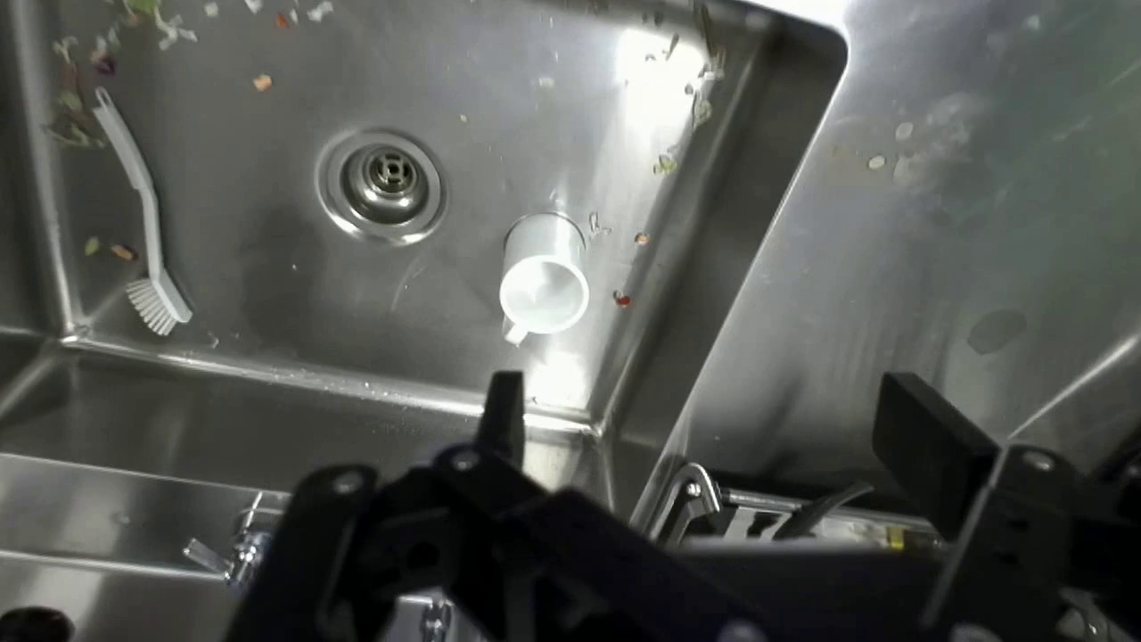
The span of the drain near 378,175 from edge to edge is 12 cm.
